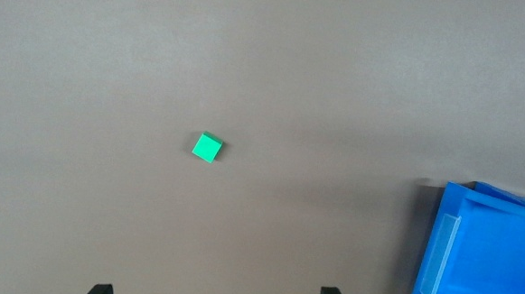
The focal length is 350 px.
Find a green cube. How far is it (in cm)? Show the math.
Location: (210, 143)
Opposite edges: (201, 157), (214, 135)
Apparent size = √((214 − 201)² + (157 − 135)²) = 26 px
Actual size ≈ 4.1 cm
Depth = focal length × actual size ÷ apparent size = 350 × 4.1 ÷ 26 = 55.2 cm
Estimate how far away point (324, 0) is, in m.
0.517
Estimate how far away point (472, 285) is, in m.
0.624
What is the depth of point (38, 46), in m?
0.552
